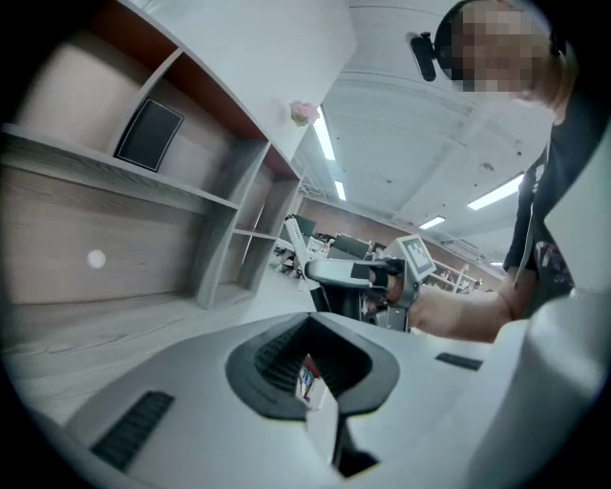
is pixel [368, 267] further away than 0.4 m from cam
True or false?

False.

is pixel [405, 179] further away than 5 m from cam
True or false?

False.

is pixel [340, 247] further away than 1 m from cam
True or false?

True.

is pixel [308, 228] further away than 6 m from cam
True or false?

False.

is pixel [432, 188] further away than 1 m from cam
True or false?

True.

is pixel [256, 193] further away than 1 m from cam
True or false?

False.

